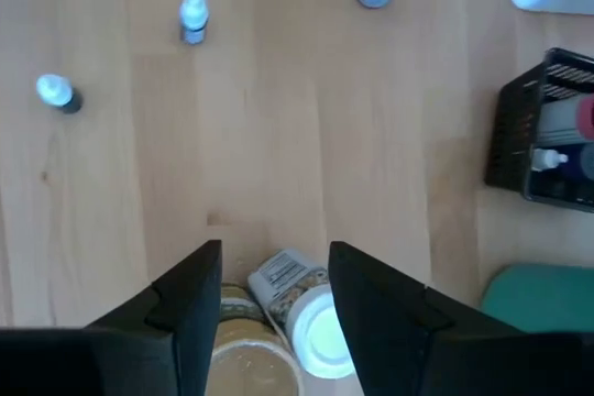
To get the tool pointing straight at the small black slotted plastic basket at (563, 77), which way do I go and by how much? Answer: The end effector points straight at the small black slotted plastic basket after shifting 9.5 in to the right and 1.8 in up.
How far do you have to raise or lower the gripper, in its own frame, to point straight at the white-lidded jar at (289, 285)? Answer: The up/down offset of the white-lidded jar at (289, 285) from the tool axis, in gripper coordinates, is 2.6 in down.
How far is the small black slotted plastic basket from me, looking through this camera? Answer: In this image, the depth of the small black slotted plastic basket is roughly 11.1 in.
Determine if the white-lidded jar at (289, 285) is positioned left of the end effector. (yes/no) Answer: no
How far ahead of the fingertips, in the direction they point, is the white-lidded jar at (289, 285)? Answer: The approach-axis offset between the TCP and the white-lidded jar at (289, 285) is 3.2 in.
